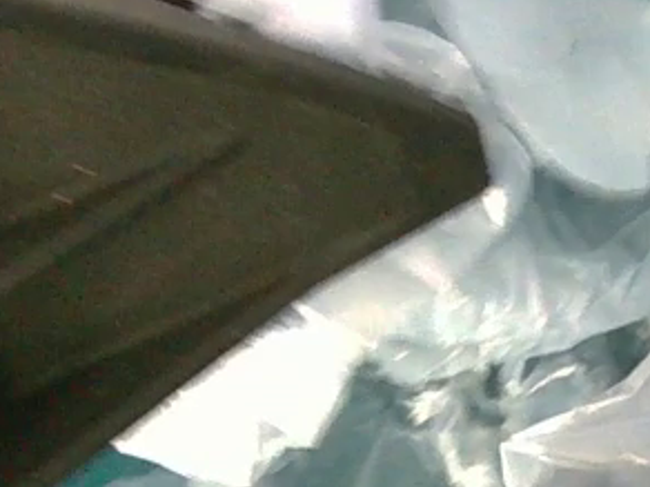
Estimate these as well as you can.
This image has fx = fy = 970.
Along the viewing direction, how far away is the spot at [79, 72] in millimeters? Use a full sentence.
From where the picture was taken, the spot at [79, 72] is about 106mm away.
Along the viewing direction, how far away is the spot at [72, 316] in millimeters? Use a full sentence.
From where the picture was taken, the spot at [72, 316] is about 120mm away.
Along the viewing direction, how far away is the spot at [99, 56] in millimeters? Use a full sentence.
From where the picture was taken, the spot at [99, 56] is about 106mm away.
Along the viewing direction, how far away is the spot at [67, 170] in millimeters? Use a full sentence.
From where the picture was taken, the spot at [67, 170] is about 111mm away.
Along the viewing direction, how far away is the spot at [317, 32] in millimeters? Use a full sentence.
From where the picture was taken, the spot at [317, 32] is about 122mm away.
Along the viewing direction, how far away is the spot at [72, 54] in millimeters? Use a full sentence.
From where the picture was taken, the spot at [72, 54] is about 105mm away.
